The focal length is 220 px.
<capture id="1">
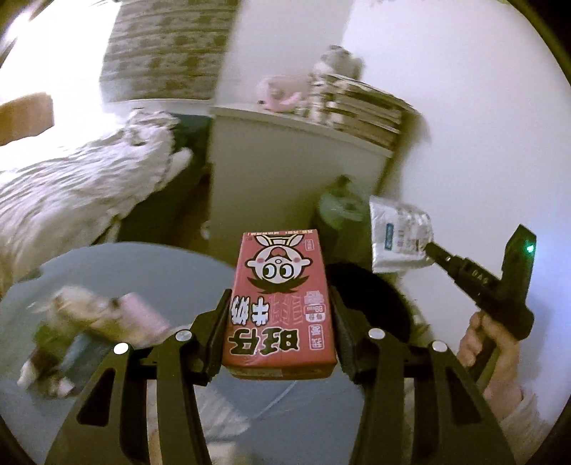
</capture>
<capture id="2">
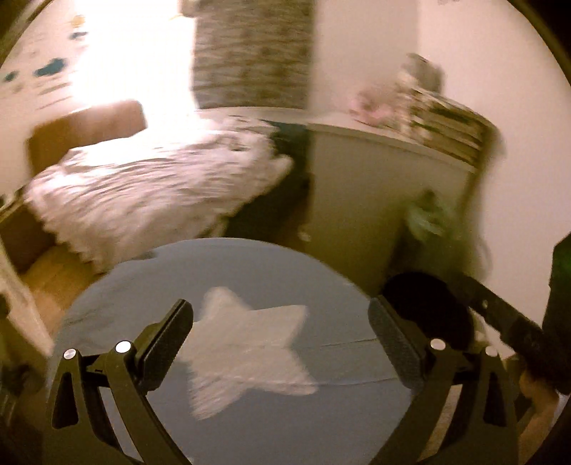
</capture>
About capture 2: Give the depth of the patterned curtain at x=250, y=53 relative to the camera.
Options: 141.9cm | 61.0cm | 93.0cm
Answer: 141.9cm
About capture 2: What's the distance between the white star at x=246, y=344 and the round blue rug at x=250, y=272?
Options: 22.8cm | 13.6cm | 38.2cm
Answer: 13.6cm
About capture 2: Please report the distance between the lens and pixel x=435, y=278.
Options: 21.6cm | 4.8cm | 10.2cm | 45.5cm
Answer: 45.5cm
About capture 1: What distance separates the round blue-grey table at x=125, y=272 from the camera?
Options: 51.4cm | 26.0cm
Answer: 26.0cm
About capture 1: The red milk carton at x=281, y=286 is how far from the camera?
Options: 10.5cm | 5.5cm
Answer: 10.5cm
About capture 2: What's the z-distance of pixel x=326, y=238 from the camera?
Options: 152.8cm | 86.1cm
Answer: 86.1cm
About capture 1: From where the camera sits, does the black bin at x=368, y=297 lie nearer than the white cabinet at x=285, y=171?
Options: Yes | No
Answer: Yes
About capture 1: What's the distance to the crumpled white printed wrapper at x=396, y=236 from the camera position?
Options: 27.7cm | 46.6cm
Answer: 27.7cm
